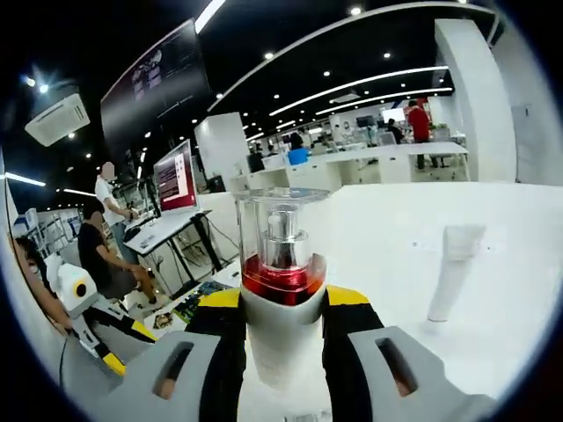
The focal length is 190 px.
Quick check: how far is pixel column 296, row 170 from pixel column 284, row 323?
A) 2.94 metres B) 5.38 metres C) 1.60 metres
A) 2.94 metres

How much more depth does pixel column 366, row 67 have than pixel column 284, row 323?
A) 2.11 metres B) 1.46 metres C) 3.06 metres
C) 3.06 metres

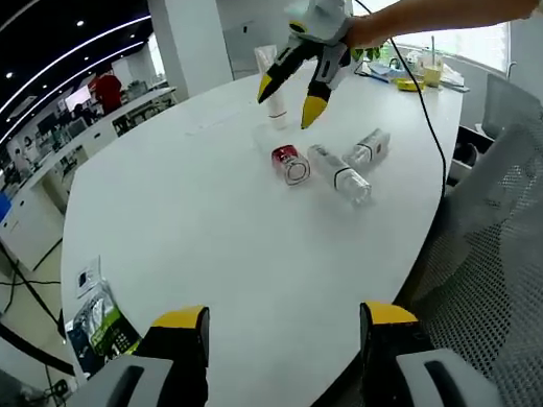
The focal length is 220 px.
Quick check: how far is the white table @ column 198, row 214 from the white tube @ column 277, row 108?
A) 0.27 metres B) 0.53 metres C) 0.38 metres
A) 0.27 metres

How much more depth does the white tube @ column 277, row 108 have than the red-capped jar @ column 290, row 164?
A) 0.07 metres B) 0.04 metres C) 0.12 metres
C) 0.12 metres

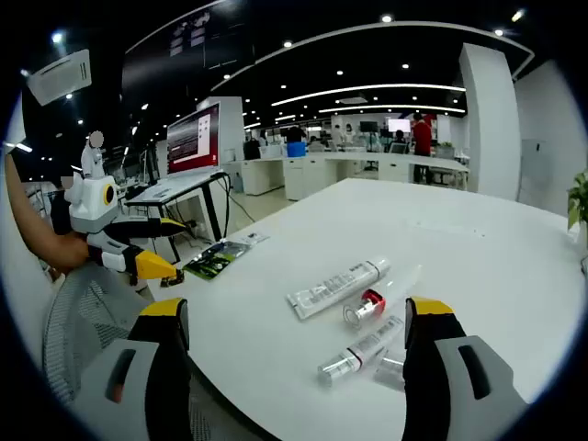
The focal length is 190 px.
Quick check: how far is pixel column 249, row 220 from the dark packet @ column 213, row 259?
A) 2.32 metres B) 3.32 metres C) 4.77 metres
A) 2.32 metres

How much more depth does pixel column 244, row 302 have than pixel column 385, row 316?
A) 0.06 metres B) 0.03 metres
A) 0.06 metres

